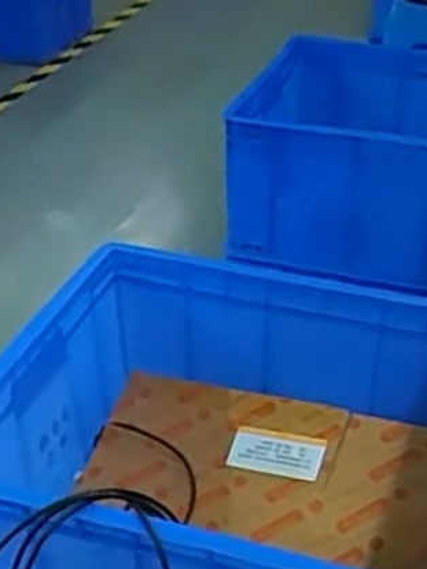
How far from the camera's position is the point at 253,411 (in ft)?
3.279

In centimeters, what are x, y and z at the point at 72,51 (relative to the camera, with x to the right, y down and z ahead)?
(-42.0, -68.5, 284.9)

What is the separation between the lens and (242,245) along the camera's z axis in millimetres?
1492

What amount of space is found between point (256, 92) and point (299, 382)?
694 mm

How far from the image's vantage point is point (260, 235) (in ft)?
4.843

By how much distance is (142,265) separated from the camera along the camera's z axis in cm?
104.4

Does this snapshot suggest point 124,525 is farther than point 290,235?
No

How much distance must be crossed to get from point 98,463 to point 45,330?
17.4cm

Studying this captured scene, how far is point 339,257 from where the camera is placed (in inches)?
56.73

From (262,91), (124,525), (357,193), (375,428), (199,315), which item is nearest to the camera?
(124,525)

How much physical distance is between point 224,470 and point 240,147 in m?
0.588

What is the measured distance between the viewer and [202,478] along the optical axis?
37.32 inches

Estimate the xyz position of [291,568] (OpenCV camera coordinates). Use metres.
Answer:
(0.058, 0.211, 0.674)

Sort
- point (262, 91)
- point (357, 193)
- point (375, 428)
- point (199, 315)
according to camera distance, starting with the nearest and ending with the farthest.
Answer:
point (375, 428) → point (199, 315) → point (357, 193) → point (262, 91)

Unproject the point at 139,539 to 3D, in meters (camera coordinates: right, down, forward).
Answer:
(-0.059, 0.200, 0.713)

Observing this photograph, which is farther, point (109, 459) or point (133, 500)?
point (109, 459)

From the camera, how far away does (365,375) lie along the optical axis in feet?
3.311

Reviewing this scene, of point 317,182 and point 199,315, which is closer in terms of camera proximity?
point 199,315

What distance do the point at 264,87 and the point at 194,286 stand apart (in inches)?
26.34

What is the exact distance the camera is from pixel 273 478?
0.941 meters

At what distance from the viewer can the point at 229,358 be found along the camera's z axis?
3.450ft

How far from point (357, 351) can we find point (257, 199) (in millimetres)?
496

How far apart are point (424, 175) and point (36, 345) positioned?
25.56 inches
